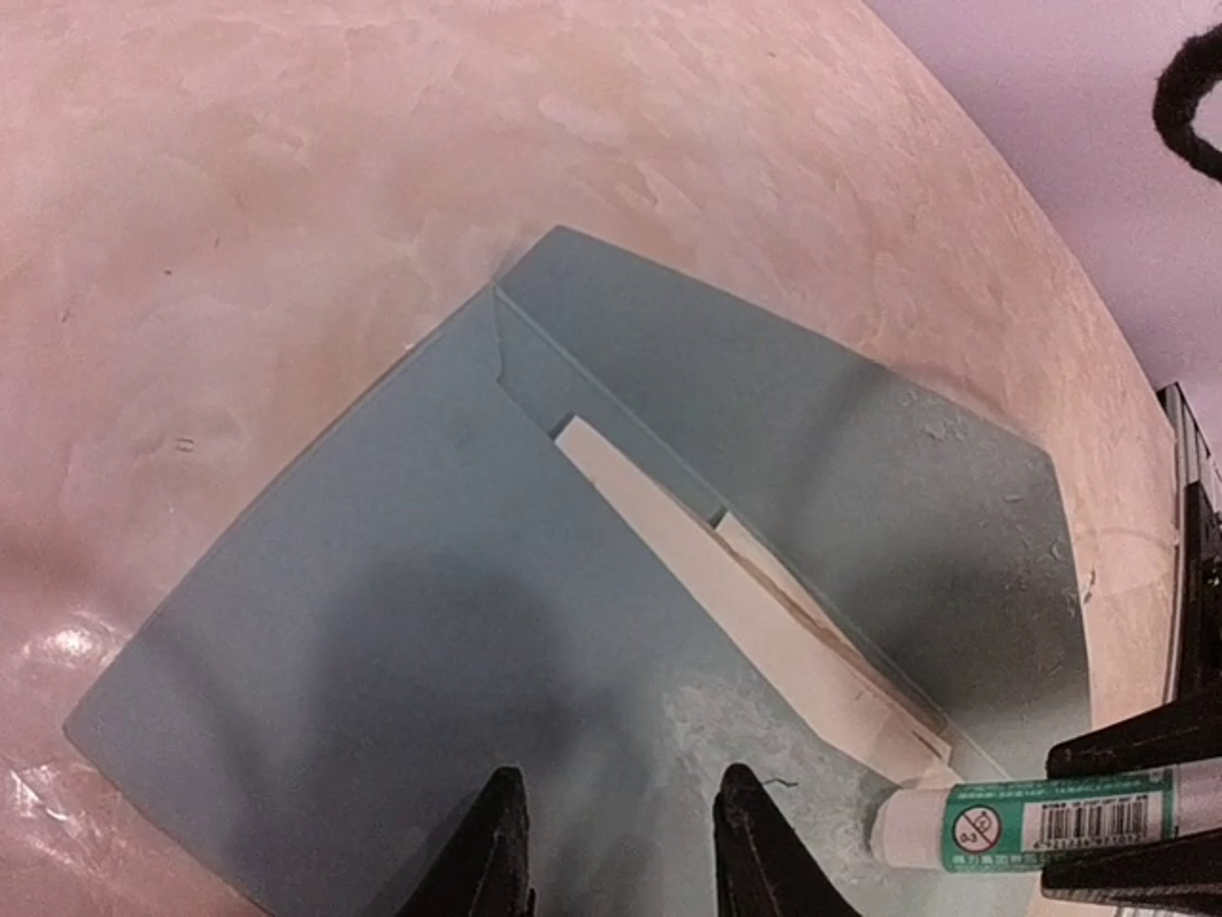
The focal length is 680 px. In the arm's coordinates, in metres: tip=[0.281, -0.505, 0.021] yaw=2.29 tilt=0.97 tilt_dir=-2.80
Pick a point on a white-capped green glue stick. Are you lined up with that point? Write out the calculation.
White-capped green glue stick: at (969, 826)
Where the gripper would land if lowered vertically: (595, 790)
Error right in the image ≈ 0.068 m
Error up in the image ≈ -0.016 m
Image right, in the arm's axes = (cos(yaw), sin(yaw)) = (cos(2.29), sin(2.29)) = (-0.659, 0.752)
Image up, in the arm's axes = (-sin(yaw), cos(yaw)) = (-0.752, -0.659)
Move = error right × image right + error up × image up = 0.068 × (-0.659, 0.752) + (-0.016) × (-0.752, -0.659) = (-0.033, 0.062) m
Goal = tip + move = (0.281, -0.505) + (-0.033, 0.062) = (0.248, -0.443) m
Length of the move = √((-0.033)² + 0.062²) = 0.070 m
Lined up (within 0.02 m)? 0.070 ≥ 0.02, so no
